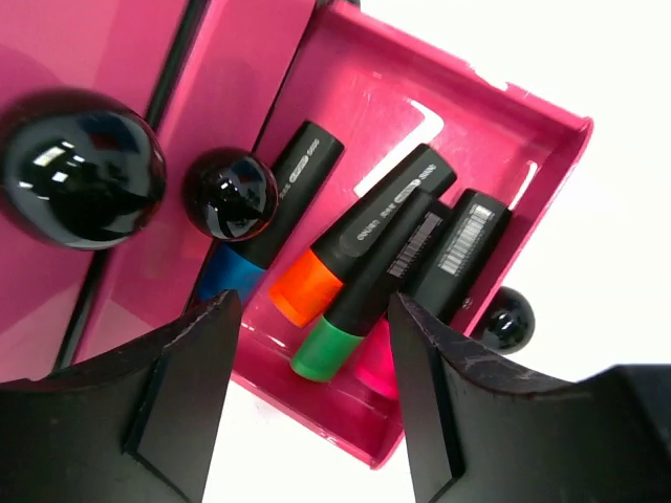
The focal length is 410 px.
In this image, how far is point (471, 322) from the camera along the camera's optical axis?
6.45 inches

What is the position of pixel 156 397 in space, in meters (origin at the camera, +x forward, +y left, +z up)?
(0.079, 0.033, -0.027)

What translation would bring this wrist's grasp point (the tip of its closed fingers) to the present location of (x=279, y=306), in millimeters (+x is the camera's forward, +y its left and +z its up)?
(54, 18, -8)

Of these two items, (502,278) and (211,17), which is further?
(502,278)

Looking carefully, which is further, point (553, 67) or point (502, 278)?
point (553, 67)

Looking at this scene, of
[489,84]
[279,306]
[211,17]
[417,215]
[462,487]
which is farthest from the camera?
[279,306]

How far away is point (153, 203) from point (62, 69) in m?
0.03

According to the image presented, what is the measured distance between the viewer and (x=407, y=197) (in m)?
0.18

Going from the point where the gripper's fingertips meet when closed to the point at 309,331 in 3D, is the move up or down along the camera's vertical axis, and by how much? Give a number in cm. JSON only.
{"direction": "down", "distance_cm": 2.3}

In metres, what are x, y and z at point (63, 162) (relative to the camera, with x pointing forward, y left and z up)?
(0.069, 0.045, 0.016)

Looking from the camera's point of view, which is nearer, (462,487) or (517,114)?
(462,487)

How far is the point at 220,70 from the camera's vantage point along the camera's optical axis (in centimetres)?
11.5

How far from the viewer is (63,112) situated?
7.0 cm

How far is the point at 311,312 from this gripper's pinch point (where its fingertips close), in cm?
5.2

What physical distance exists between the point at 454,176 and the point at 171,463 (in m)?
0.16

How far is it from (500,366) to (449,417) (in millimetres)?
17

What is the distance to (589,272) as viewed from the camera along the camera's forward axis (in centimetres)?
18.9

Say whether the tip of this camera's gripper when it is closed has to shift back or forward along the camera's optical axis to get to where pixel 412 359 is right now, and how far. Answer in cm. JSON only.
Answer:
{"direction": "back", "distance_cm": 4.5}

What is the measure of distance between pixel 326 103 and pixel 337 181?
1.51 inches

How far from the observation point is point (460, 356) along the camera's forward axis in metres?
0.09

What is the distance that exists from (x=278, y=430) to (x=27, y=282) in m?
0.18

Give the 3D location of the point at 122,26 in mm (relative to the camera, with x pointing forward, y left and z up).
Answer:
(84, 43, 47)

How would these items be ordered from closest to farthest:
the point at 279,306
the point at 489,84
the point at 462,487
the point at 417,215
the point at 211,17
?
the point at 462,487
the point at 211,17
the point at 489,84
the point at 417,215
the point at 279,306

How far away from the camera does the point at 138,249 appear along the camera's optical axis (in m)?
0.12

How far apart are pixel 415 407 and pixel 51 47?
107 millimetres

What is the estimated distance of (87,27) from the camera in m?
0.08

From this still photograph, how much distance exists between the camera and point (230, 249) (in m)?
0.20
